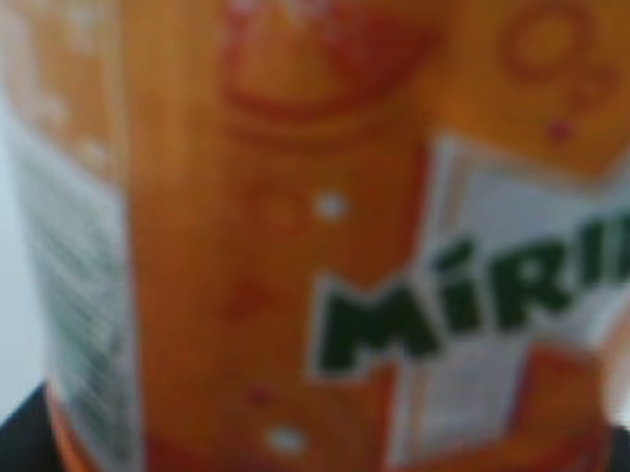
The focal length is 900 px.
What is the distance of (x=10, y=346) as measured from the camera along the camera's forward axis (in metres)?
0.21

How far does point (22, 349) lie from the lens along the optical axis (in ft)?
0.70

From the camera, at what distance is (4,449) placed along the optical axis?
0.312ft

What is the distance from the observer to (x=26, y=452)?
0.10 meters

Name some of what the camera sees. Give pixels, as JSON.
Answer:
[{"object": "label", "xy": [397, 215]}]

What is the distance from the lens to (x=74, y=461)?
3.90 inches

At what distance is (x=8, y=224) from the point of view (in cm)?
24.3
